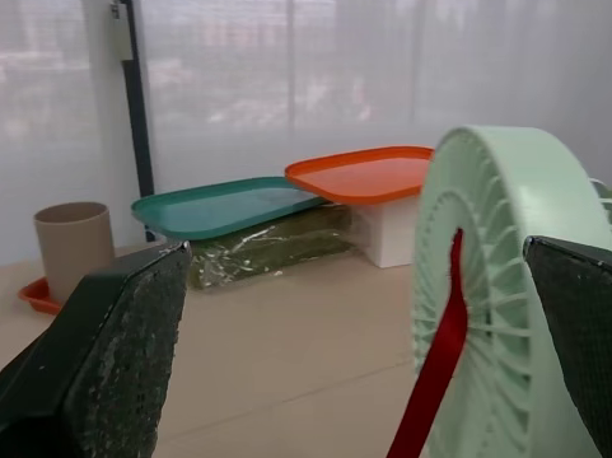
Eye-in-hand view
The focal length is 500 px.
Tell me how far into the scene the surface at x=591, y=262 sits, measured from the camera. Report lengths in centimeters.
7.7 centimeters
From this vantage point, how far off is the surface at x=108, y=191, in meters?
0.764 meters
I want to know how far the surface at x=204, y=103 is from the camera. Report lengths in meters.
0.782 meters
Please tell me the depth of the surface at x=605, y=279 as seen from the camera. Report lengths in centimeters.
7.3 centimeters
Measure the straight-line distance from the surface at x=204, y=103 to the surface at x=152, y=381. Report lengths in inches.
29.4 inches
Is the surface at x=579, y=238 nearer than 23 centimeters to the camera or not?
Yes
